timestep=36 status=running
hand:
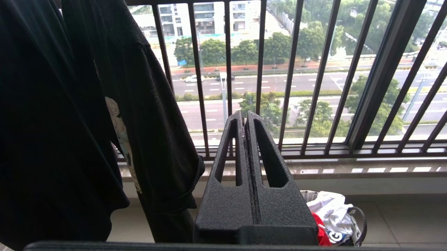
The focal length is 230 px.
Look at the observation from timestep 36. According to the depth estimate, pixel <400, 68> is 37 inches from the camera.
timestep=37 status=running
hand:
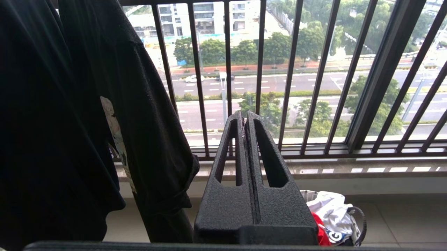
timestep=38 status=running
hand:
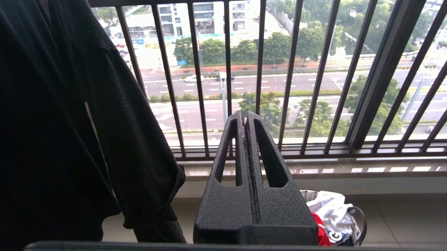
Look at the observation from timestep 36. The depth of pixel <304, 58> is 35 inches.
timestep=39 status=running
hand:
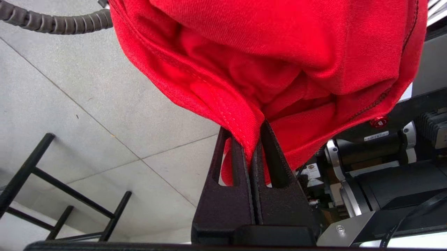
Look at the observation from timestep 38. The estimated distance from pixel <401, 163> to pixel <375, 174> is 7 inches.
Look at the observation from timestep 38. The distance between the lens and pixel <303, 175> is 45 inches.
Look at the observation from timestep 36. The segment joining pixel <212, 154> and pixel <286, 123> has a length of 16 inches.
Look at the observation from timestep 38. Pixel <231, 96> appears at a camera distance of 40 inches.
